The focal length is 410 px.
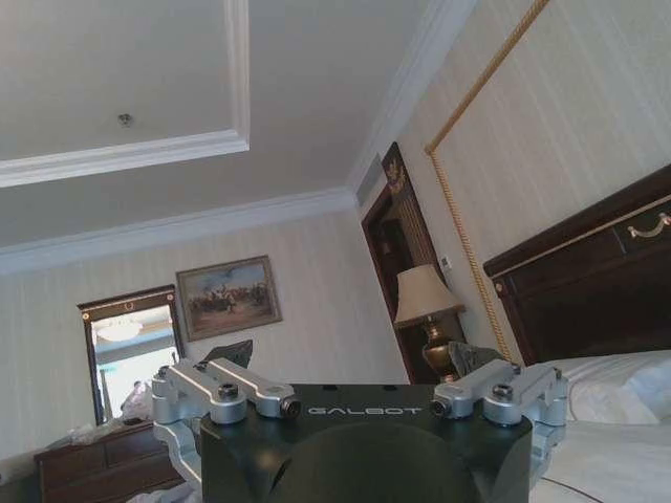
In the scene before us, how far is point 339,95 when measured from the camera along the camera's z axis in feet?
8.729

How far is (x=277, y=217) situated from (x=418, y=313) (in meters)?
1.975

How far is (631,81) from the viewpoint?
1.271 meters

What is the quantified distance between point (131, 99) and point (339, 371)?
2573 millimetres

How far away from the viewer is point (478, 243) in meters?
2.222

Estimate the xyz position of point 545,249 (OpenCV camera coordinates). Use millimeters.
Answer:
(878, -18, 1674)

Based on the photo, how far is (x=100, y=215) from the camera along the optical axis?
3264 mm

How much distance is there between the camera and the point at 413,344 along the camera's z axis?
142.20 inches

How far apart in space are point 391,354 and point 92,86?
9.741 ft

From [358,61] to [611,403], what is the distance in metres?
2.100

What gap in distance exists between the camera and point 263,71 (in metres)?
2.269

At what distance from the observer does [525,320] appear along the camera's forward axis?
6.246 feet

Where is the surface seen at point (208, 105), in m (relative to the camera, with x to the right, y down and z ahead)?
(-0.774, -0.938, 2.569)

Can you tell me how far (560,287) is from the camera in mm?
1665

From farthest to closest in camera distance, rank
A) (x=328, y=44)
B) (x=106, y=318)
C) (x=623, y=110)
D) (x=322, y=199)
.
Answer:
(x=322, y=199), (x=106, y=318), (x=328, y=44), (x=623, y=110)

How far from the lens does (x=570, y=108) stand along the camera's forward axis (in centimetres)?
149.9

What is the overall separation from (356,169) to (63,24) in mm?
2387

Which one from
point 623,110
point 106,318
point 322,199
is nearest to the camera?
point 623,110

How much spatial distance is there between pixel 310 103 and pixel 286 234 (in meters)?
1.471

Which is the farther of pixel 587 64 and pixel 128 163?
pixel 128 163

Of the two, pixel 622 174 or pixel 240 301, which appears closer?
pixel 622 174

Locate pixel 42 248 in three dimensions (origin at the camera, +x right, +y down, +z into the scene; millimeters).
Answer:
(-2443, -47, 3439)
